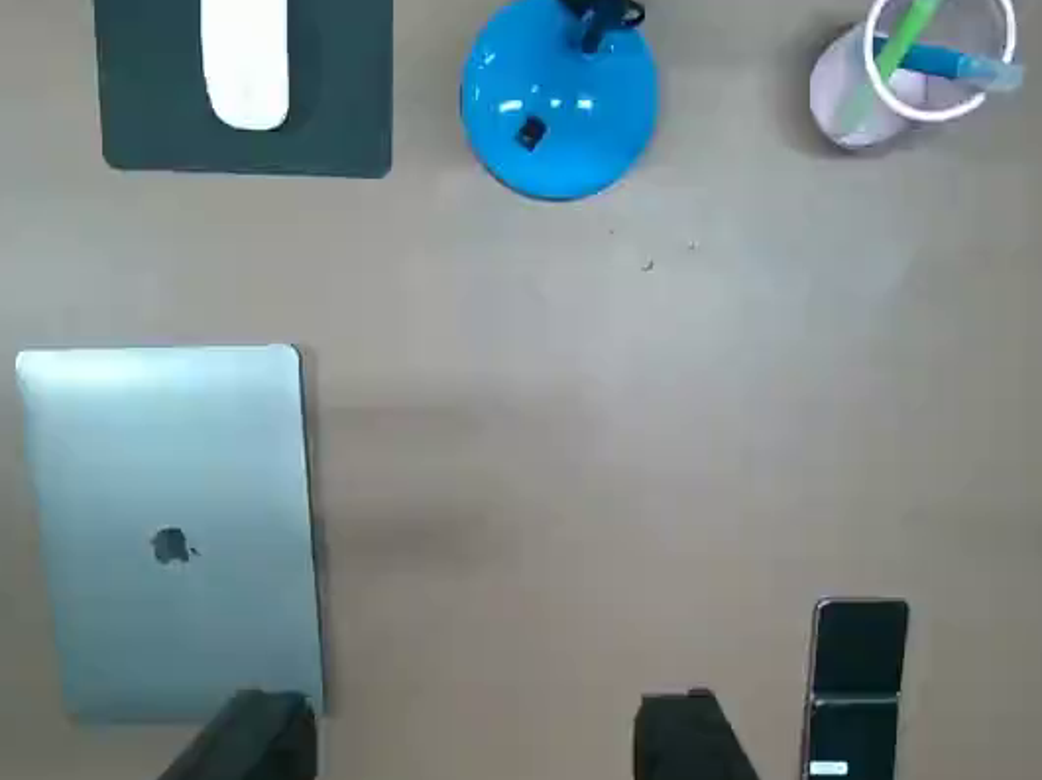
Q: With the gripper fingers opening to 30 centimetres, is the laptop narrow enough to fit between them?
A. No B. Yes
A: B
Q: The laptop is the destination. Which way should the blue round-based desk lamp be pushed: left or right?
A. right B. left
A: B
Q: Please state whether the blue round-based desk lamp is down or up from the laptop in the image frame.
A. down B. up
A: B
